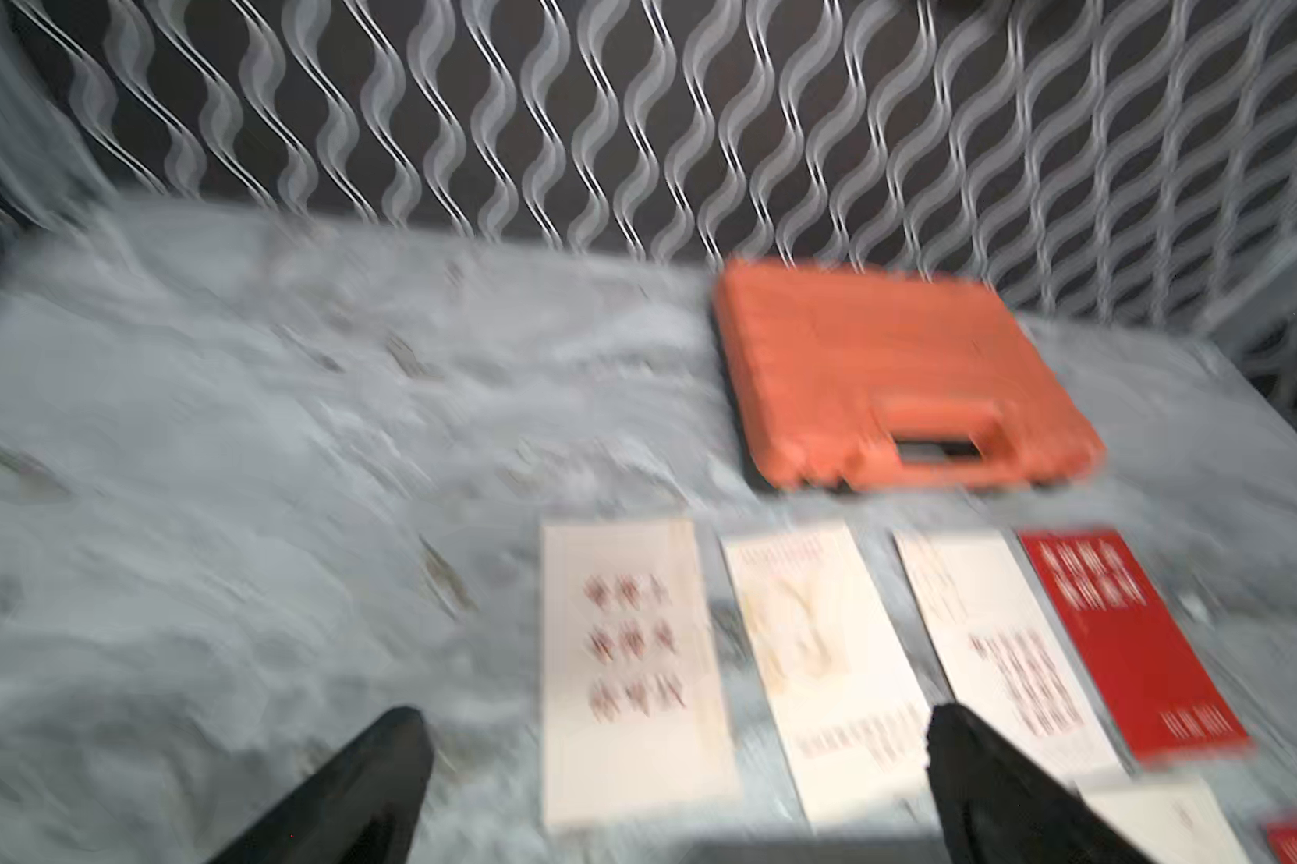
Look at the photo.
If the image were flipped only top to bottom, which side of the red card seen at (1169, 709) would the cream card seen at (639, 748) be on, left or right? -> left
Suppose the cream card seen at (639, 748) is moved to where the red card seen at (1169, 709) now sits. Which way does it go in the image, left or right? -> right
